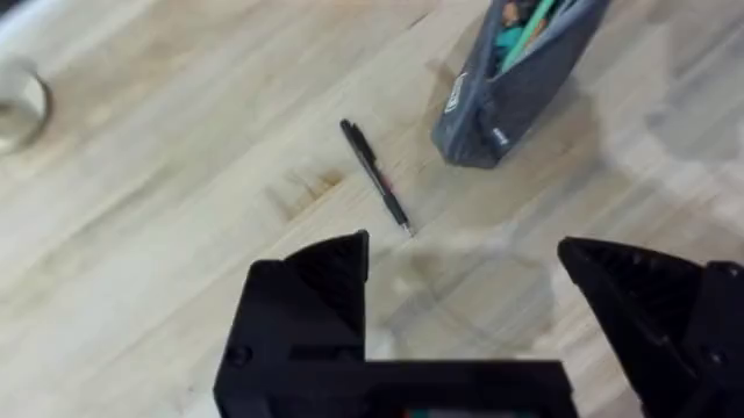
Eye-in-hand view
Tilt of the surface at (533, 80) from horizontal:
64°
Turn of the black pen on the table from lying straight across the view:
61°
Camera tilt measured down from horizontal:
79°
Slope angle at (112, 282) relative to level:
0°
